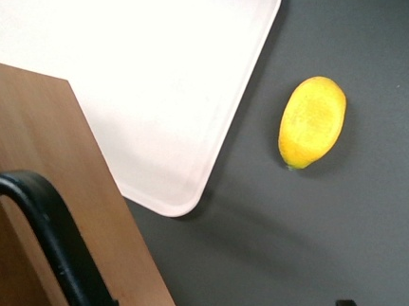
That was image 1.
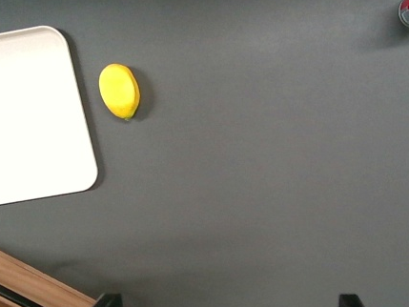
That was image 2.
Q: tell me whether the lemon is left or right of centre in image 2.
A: left
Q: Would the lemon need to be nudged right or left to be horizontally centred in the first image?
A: left
